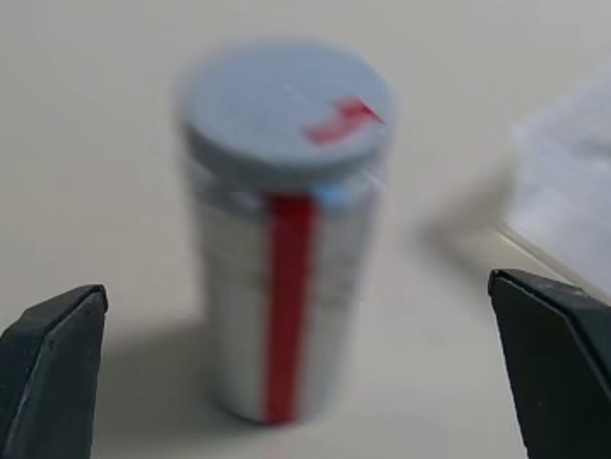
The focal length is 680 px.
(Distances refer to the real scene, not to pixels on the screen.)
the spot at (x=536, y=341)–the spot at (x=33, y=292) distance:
8 inches
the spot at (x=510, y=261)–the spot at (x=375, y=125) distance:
6 inches
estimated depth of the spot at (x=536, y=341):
4 inches
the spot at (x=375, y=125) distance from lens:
6 inches
